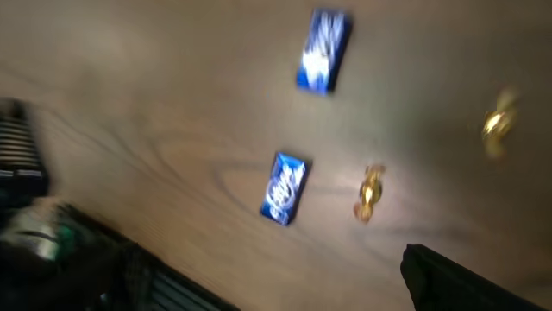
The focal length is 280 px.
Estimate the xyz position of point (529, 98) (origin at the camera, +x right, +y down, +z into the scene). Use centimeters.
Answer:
(21.2, -5.0, 23.3)

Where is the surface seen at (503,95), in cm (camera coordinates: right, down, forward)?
(19.6, -5.4, 24.0)

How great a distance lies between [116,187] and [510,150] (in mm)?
498

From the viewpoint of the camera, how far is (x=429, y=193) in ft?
0.885

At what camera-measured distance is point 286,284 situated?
34.1 centimetres

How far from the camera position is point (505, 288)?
253 mm

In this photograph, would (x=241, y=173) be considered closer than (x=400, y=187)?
No

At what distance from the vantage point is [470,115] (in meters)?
0.250

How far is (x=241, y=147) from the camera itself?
34.7 centimetres

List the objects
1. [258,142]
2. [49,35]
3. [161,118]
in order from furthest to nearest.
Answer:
[49,35]
[161,118]
[258,142]

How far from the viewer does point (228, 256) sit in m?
0.372

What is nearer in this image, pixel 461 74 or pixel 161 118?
pixel 461 74

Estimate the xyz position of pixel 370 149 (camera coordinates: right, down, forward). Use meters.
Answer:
(0.098, -0.009, 0.287)

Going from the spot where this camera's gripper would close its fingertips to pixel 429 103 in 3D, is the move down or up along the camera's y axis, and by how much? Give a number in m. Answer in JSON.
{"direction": "up", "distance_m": 0.082}

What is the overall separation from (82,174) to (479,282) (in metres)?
0.553

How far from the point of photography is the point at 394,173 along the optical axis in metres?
0.281

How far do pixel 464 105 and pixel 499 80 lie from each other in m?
0.032

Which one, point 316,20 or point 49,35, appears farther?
point 49,35

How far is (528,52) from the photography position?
0.756 ft

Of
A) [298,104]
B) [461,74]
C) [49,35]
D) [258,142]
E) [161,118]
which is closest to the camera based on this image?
[461,74]

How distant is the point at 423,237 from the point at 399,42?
189 millimetres

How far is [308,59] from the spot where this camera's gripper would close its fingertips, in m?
0.222

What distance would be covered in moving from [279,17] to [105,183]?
369 millimetres

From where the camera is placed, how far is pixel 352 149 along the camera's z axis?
0.294 metres

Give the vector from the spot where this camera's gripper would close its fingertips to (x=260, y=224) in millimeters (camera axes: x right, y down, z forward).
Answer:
(-17, 50, 248)

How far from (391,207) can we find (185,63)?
0.302 meters

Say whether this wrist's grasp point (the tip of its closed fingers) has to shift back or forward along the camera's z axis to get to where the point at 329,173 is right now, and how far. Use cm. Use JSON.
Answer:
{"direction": "forward", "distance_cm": 20.7}
